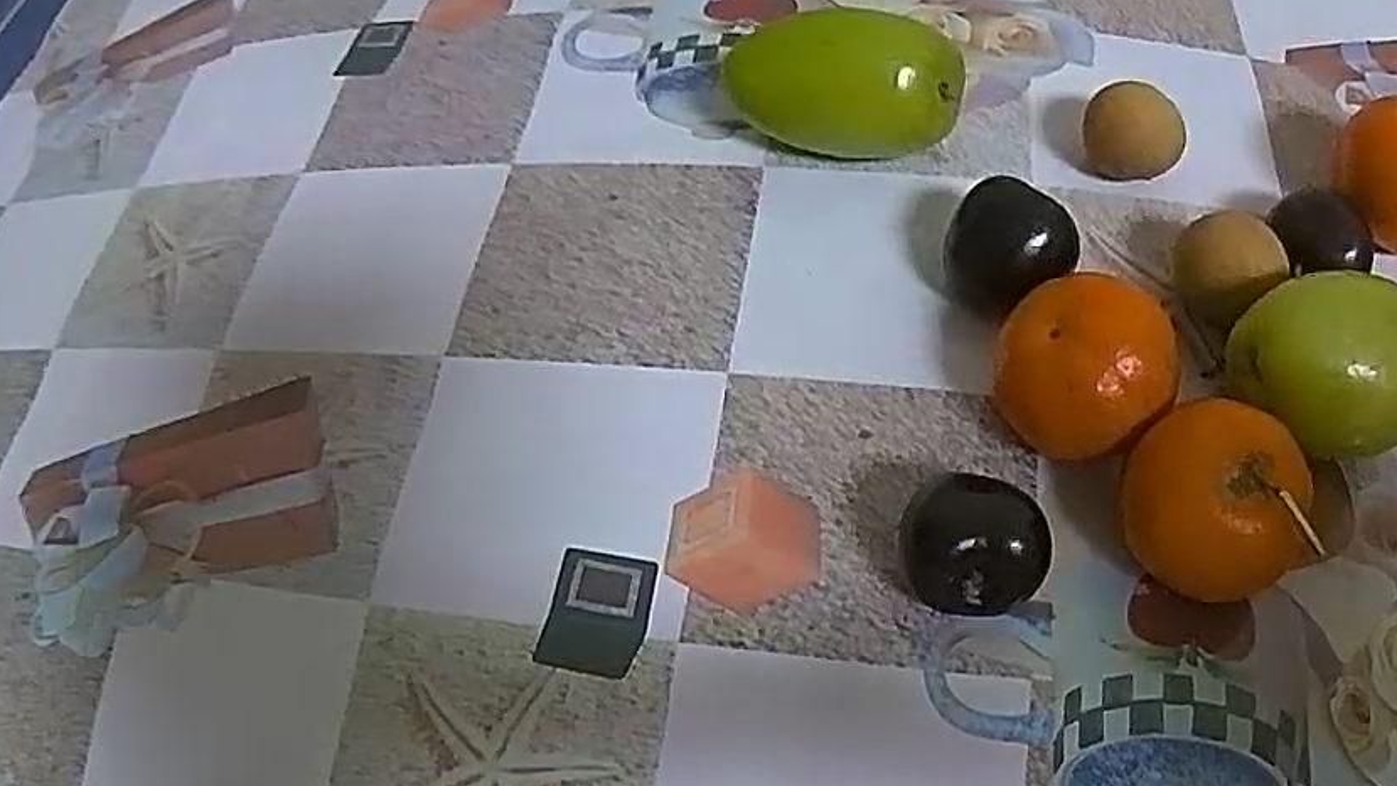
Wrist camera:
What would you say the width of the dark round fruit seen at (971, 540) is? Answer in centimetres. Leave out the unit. 2.8
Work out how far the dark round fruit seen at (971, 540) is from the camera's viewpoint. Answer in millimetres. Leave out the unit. 178
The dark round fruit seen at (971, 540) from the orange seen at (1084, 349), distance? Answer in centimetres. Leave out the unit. 4.3
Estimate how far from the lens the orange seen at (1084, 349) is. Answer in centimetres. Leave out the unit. 18.2
